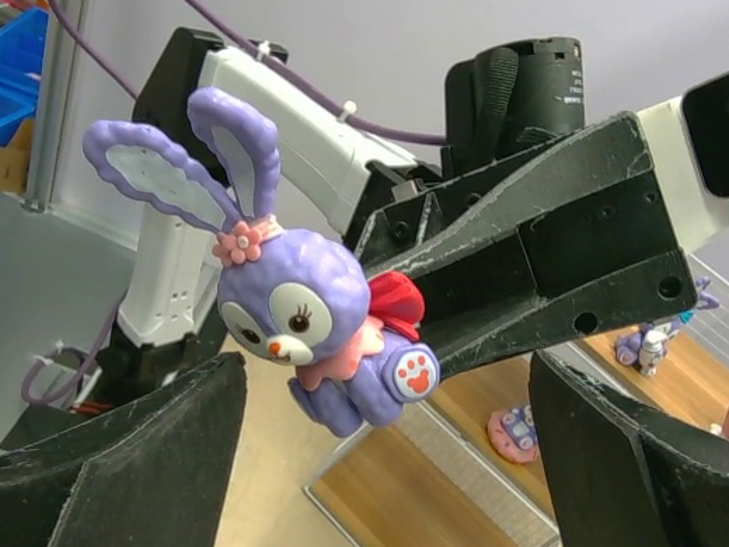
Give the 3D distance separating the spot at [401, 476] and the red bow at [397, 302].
approximately 27.9 inches
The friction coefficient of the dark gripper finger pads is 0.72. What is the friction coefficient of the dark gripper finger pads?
The friction coefficient of the dark gripper finger pads is 0.72.
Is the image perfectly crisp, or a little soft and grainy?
A little soft and grainy
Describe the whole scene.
A purple long-eared rabbit figurine is held up by a black robotic gripper, with white and black robot arm parts behind it. Two more dark gripper fingers reach in from the bottom corners. Below and to the right, other small figurines sit on wood-look surfaces divided by pale rails.
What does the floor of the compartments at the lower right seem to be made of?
Wood or wood-look board
